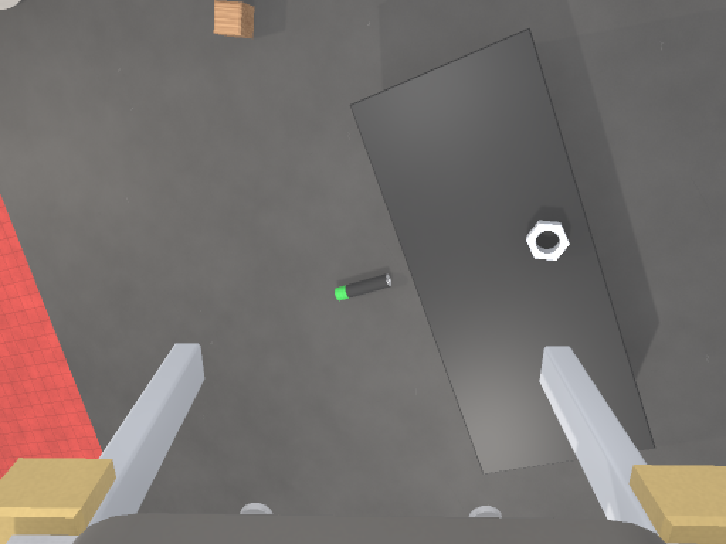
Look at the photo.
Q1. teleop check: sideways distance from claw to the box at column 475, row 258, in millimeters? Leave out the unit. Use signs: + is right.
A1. 60

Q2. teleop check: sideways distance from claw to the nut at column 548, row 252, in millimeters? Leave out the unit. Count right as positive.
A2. 95

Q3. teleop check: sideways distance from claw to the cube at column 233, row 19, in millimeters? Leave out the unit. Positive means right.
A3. -97

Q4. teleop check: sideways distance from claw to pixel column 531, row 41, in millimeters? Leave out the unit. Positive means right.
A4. 81

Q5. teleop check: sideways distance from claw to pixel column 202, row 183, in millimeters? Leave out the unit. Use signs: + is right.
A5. -138

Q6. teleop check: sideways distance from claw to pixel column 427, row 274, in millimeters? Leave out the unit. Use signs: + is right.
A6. 33

